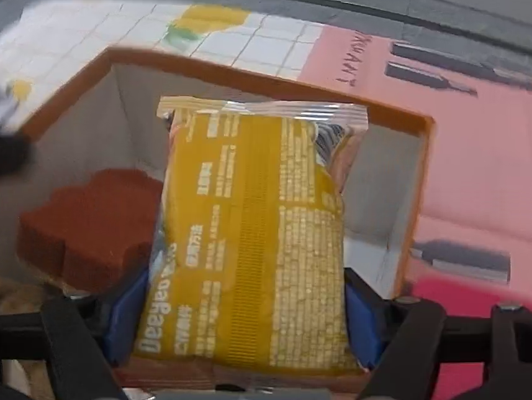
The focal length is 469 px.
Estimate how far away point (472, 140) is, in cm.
37.5
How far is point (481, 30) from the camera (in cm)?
131.7
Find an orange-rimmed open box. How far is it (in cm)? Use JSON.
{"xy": [418, 181], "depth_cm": 21.2}
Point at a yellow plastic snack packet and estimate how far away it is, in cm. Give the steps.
Pixel: (252, 238)
Edges: (160, 228), (342, 248)
Apparent size = √((342 − 160)² + (248 − 228)²) = 183 px
Physical size ≈ 5.0 cm
Distance = focal length × physical size / apparent size = 469 × 5.0 / 183 = 12.8 cm
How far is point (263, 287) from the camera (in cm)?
11.4
